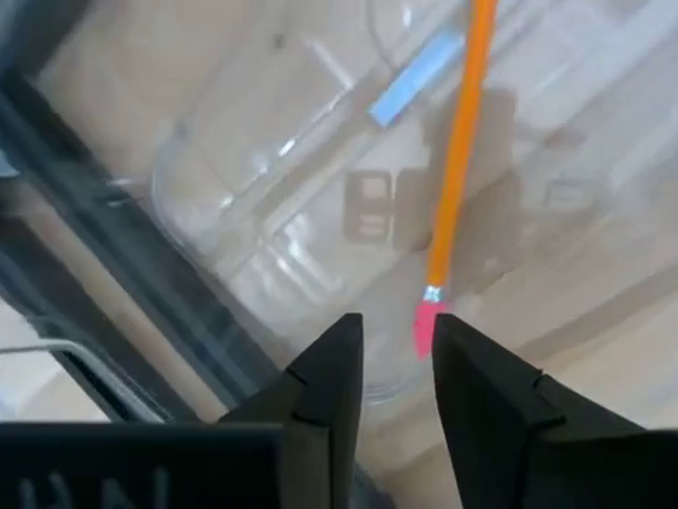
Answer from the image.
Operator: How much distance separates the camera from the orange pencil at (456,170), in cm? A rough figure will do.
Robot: about 17 centimetres
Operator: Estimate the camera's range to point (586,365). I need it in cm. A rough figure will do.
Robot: about 18 centimetres
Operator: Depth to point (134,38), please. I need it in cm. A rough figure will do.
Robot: about 19 centimetres
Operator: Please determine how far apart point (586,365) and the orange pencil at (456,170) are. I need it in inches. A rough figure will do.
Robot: about 4 inches
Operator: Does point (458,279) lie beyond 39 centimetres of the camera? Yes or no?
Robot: no
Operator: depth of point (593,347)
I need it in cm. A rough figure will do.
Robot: about 18 centimetres
